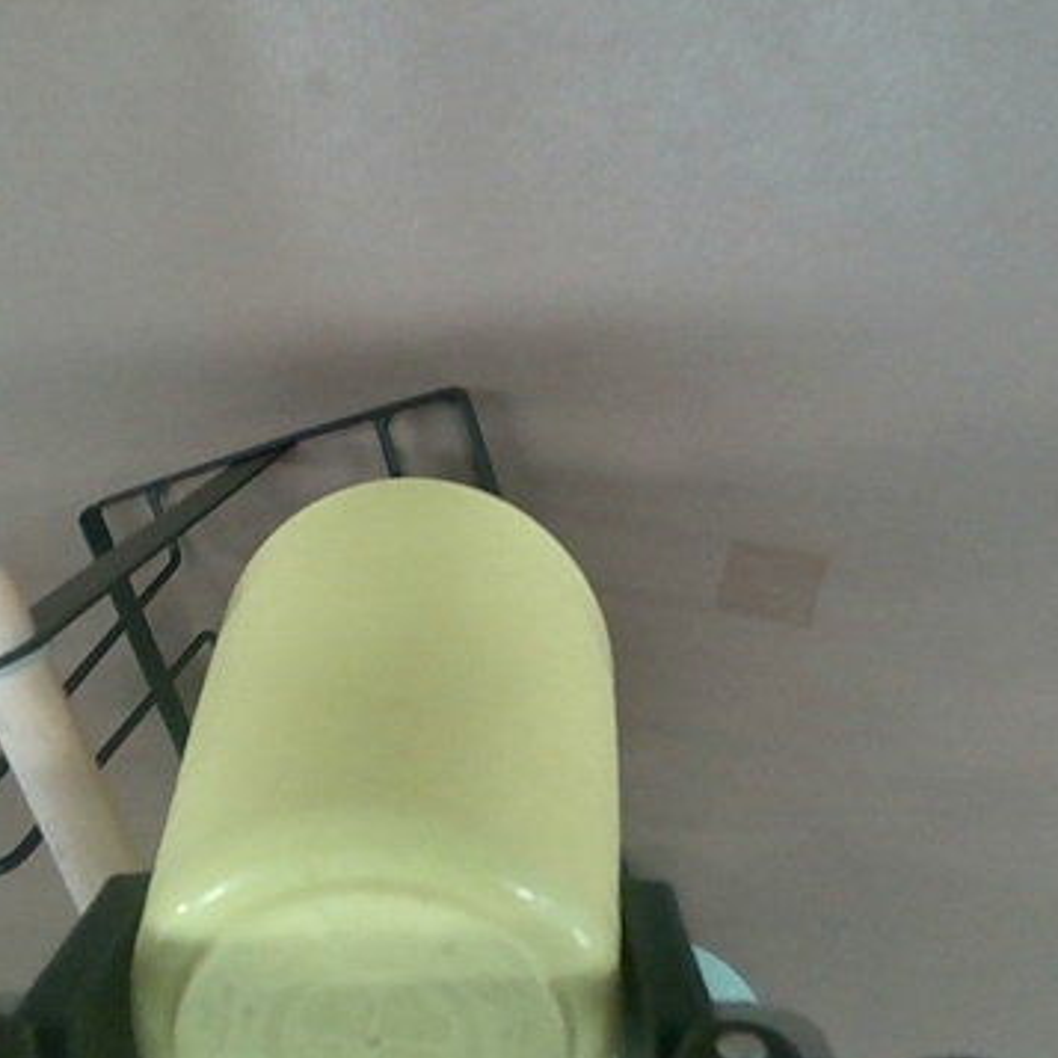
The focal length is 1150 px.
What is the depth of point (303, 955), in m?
0.121
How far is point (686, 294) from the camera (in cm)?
33.8
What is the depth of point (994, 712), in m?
0.359
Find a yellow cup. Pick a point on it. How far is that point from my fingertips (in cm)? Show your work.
Where the fingertips would meet: pixel (397, 934), depth ≈ 16.4 cm
Yellow cup: pixel (377, 949), depth ≈ 12.1 cm
Ahead = object depth − fingertip depth = 12.1 − 16.4 = -4.3 cm
Right of the fingertips ≈ 0.1 cm
Down from the fingertips ≈ -1.4 cm
Distance = √(ahead² + right² + down²) = √((-4.3)² + 0.1² + (-1.4)²) = 4.5 cm
